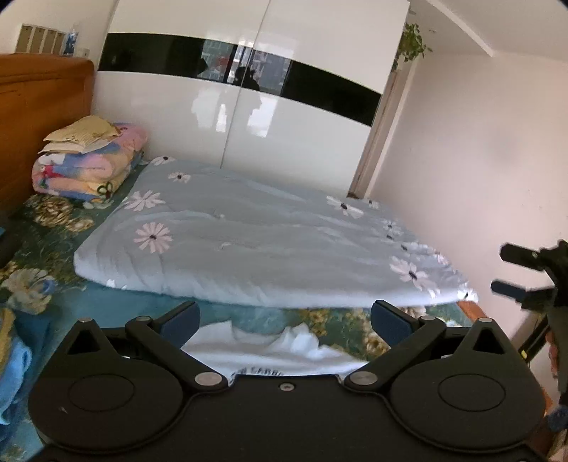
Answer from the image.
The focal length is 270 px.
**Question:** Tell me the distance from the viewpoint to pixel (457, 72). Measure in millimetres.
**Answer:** The camera is 2035 mm from pixel (457, 72).

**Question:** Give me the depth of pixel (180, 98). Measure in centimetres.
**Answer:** The camera is 148.1 cm from pixel (180, 98).

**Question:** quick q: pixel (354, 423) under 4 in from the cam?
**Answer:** yep

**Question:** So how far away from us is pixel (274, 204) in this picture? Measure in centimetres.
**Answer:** Somewhere near 124.1 cm.

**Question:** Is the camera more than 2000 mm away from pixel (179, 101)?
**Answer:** nope

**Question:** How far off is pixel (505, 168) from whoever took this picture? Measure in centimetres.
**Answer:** It's roughly 163.8 cm from the lens.

